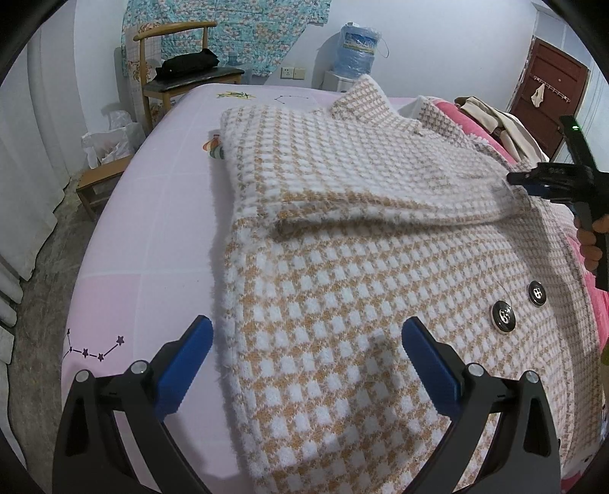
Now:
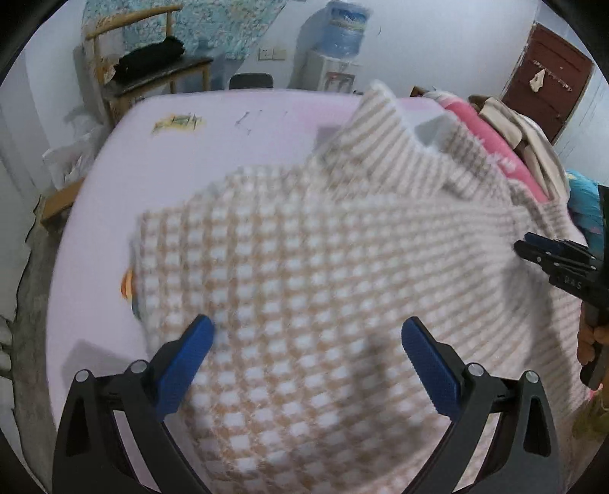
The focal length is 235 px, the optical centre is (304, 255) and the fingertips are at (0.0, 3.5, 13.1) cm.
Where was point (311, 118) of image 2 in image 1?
[324, 102]
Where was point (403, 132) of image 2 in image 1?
[384, 103]
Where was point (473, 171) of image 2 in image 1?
[441, 133]
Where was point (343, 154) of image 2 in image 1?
[341, 107]
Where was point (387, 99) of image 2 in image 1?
[371, 83]
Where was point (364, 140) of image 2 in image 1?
[354, 102]
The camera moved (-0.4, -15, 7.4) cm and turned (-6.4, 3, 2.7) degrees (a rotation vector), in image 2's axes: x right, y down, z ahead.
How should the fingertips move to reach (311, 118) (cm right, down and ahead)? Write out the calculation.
In image 1: (324, 102)
Lens distortion: too large to triangulate
Estimated depth ≈ 25.4 cm
Right of the camera ≈ 0.9 cm
Down from the camera ≈ -16.8 cm
Offset = (right, down, depth) - fingertips = (0.9, -16.8, 25.4) - (0.0, 3.5, 13.1) = (0.9, -20.3, 12.3) cm
Between the fingers? no
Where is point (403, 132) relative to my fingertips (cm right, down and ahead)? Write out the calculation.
In image 1: (384, 103)
Lens distortion: too large to triangulate
Estimated depth ≈ 20.0 cm
Right of the camera ≈ 10.1 cm
Down from the camera ≈ -12.6 cm
Offset = (right, down, depth) - fingertips = (10.1, -12.6, 20.0) - (0.0, 3.5, 13.1) = (10.1, -16.1, 6.9) cm
Between the fingers? no
